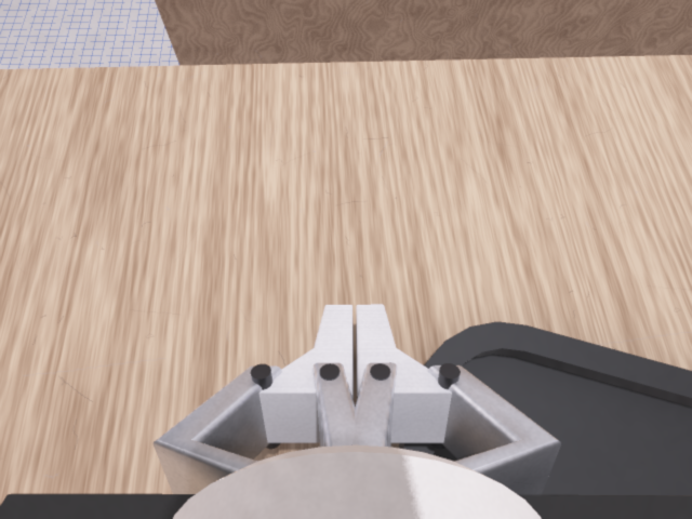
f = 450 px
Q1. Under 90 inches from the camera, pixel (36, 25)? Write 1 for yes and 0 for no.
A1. 1

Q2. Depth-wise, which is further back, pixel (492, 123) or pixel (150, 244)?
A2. pixel (492, 123)

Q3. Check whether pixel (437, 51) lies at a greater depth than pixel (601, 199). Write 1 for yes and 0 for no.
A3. 1

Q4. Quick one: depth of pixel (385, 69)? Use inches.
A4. 7.1 inches

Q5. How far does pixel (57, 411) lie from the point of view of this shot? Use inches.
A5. 4.9 inches

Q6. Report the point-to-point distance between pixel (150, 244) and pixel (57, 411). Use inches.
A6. 2.1 inches

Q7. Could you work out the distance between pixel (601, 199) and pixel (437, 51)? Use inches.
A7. 15.1 inches

